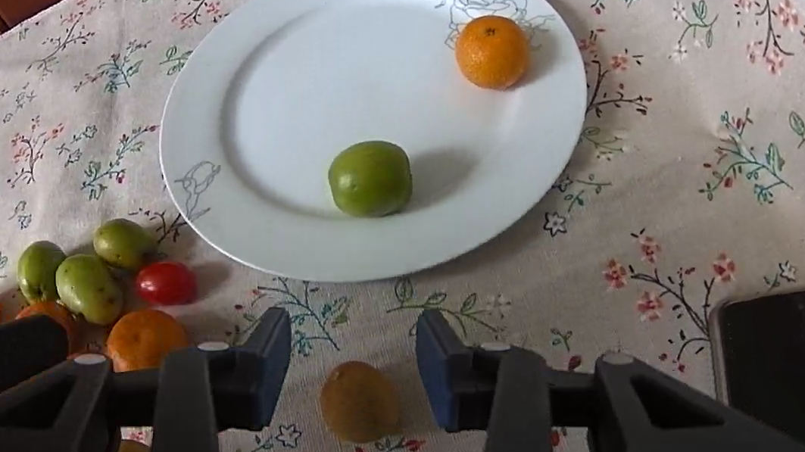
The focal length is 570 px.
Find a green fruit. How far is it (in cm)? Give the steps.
Position in the image: (372, 174)
Edges: (329, 179), (411, 179)
Size in the image = 411 - 329 = 82 px
True size: about 3.2 cm
Depth = focal length * true size / size in the image = 570 * 3.2 / 82 = 22.2 cm
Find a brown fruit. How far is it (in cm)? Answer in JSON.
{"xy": [359, 403], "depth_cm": 17.2}
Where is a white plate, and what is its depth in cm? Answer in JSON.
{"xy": [342, 54], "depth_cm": 28.9}
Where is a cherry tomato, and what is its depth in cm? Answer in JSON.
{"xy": [166, 283], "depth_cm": 22.5}
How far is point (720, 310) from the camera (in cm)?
16.6
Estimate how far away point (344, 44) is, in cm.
29.2
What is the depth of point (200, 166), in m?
0.258
